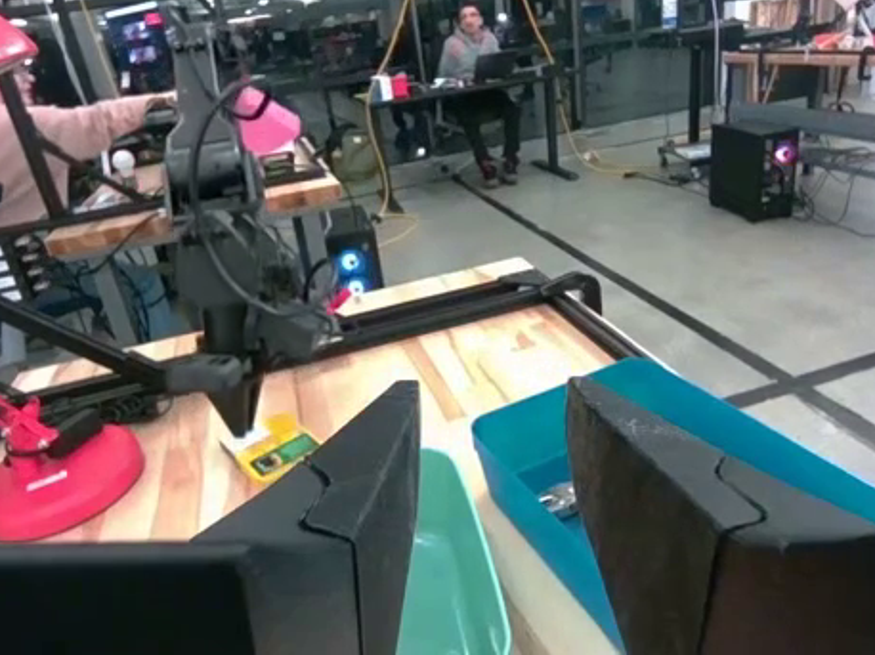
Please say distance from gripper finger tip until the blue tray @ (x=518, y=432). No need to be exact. About 44 cm
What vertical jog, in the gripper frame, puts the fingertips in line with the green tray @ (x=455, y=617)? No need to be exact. Down: 29 cm
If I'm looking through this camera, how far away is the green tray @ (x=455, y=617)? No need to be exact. About 42 cm
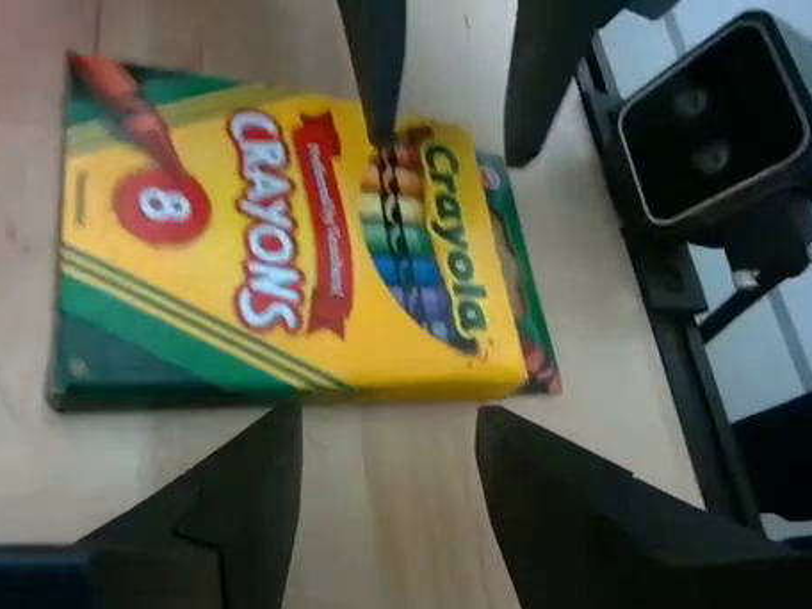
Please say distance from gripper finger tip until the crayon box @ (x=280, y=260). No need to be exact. About 4 cm
